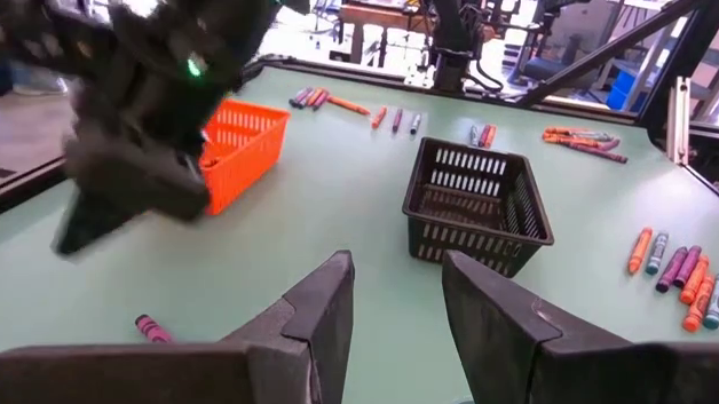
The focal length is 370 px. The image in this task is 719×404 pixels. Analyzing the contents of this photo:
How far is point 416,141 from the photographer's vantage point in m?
0.585

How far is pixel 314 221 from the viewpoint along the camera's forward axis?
39.3 centimetres

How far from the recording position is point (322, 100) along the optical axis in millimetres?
669

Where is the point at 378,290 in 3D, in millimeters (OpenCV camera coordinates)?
(16, 76, 319)

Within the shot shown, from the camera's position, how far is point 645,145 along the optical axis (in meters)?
0.679

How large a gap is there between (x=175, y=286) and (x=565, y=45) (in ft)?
10.153

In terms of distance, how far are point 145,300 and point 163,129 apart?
0.148m

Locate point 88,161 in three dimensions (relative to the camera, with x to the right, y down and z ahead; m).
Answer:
(-0.123, -0.018, 0.168)

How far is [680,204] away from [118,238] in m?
0.677

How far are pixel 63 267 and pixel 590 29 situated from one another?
3.159 metres

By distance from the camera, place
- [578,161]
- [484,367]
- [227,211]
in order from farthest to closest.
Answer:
[578,161] → [227,211] → [484,367]

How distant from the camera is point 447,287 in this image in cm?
10.0

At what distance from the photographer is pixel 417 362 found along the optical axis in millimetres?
260

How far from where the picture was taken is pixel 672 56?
0.600 metres

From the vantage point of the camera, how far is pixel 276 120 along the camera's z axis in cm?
43.7

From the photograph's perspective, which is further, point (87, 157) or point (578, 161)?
point (578, 161)

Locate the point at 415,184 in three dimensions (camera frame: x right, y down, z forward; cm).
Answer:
(5.1, -1.6, 34.5)

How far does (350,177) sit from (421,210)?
10.7 centimetres

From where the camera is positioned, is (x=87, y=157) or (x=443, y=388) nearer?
(x=87, y=157)

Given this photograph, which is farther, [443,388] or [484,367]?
[443,388]

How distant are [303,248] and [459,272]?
27.7 centimetres

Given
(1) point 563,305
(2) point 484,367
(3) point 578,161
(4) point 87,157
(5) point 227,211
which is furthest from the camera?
(3) point 578,161

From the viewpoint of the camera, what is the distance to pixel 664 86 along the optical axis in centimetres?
62.7
